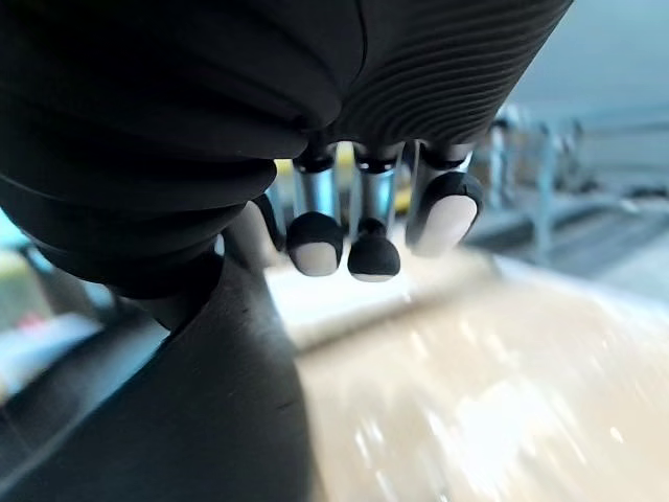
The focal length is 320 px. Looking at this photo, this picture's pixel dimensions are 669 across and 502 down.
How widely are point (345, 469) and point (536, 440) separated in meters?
0.088

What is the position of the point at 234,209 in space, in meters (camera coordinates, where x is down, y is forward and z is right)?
(-0.014, 0.080, -0.023)

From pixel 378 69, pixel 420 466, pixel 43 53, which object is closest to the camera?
pixel 43 53

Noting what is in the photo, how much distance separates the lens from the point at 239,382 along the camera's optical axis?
0.342ft

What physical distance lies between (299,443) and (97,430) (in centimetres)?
7.3

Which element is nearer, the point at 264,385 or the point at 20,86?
the point at 20,86

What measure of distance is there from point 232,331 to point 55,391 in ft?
0.269

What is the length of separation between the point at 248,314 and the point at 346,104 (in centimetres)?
7.2

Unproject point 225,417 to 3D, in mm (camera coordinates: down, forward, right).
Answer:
(37, 77, -24)

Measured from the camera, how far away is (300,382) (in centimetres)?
12.3

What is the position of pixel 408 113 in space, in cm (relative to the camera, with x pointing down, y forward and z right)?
(-3.5, 7.3, 1.9)

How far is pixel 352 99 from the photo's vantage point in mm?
70

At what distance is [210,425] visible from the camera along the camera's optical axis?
7.1 cm

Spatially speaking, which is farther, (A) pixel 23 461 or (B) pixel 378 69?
(A) pixel 23 461

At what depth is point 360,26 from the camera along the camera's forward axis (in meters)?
0.050

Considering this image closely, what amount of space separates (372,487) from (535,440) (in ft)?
0.256

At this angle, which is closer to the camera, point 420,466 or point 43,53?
point 43,53

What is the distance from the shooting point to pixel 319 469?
142 millimetres

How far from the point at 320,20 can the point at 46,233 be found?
0.064m

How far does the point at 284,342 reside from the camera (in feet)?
0.401

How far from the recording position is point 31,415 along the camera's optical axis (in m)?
0.115

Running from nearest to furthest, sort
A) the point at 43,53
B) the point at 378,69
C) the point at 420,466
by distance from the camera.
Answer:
the point at 43,53
the point at 378,69
the point at 420,466

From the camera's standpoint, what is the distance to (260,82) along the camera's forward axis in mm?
48
